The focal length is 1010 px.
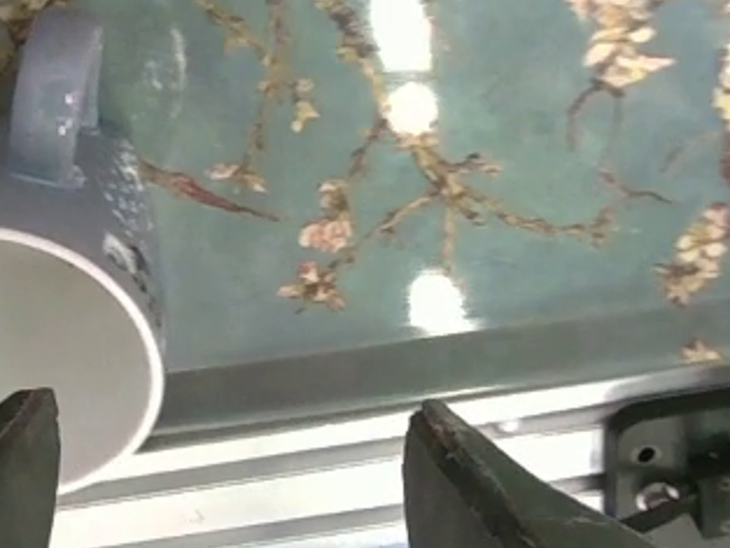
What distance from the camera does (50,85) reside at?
0.601ft

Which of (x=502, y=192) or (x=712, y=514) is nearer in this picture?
(x=502, y=192)

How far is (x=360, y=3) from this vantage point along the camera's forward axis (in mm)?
255

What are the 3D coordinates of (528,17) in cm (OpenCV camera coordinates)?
(4.0, -6.4, 26.3)

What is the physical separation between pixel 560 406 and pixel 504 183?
0.283 feet

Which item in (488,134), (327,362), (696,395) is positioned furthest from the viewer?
(696,395)

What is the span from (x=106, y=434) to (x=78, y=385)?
0.016 meters

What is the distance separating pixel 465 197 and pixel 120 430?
12.5 cm

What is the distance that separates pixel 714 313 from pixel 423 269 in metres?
0.090

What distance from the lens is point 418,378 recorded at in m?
0.318

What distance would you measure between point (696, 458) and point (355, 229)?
0.146m

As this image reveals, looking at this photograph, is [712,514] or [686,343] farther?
[712,514]

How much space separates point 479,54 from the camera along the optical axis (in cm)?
26.7

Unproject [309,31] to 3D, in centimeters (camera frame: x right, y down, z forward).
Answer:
(-1.5, -6.1, 25.6)

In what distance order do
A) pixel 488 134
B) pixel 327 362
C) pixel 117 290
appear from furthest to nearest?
pixel 327 362, pixel 488 134, pixel 117 290

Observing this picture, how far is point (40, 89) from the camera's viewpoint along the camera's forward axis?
0.183 metres

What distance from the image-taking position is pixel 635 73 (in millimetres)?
276

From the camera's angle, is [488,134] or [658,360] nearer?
[488,134]

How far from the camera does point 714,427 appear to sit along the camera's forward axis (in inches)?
13.52

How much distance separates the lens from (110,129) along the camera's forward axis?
0.258 meters

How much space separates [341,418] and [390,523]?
0.053m

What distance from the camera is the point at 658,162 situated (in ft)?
0.954

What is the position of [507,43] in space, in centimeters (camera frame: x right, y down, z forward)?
(3.5, -5.9, 26.6)
